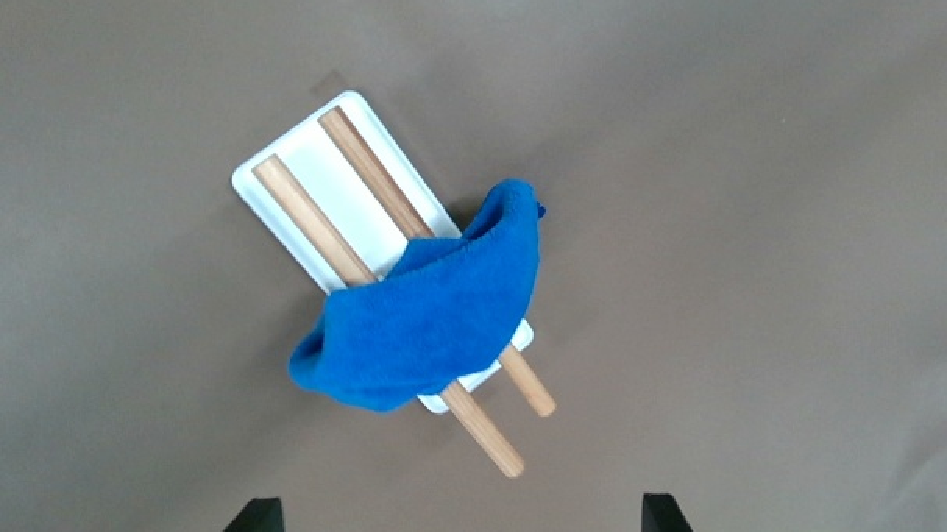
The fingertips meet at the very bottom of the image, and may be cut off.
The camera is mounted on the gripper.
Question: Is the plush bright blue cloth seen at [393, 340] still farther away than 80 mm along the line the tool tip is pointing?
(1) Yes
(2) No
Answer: (1)

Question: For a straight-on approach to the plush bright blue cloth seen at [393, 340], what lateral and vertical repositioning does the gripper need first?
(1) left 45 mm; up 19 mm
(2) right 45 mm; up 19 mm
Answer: (1)

